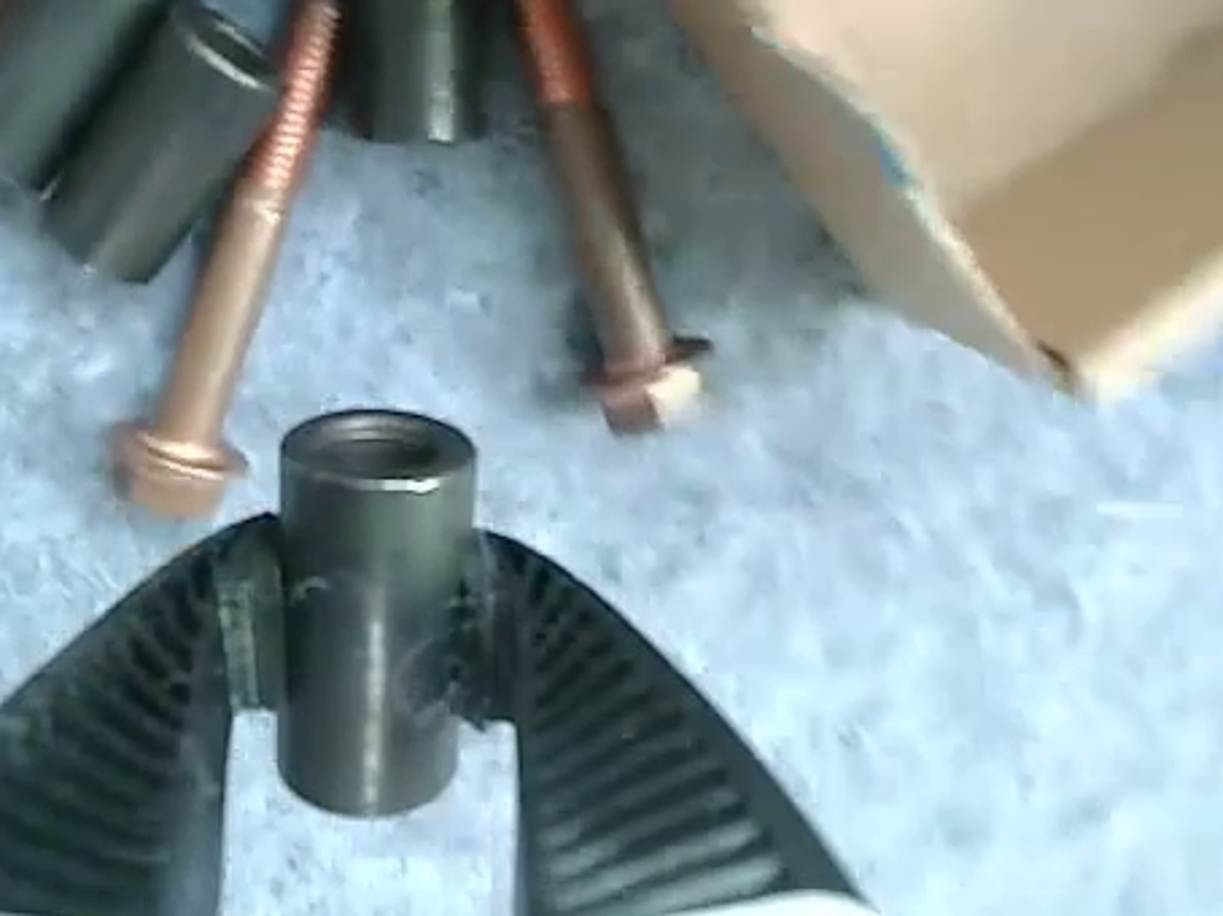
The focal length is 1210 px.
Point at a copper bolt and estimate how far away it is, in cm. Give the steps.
Pixel: (176, 462)
Opposite edges: (154, 509), (327, 105)
Span in pixels = √((327 − 154)² + (509 − 105)²) = 439 px
True span ≈ 6.1 cm
Distance from the camera = focal length × true span ÷ span in pixels = 1210 × 6.1 ÷ 439 = 16.8 cm
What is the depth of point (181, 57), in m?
0.151
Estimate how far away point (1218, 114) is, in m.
0.153
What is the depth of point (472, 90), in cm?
15.9
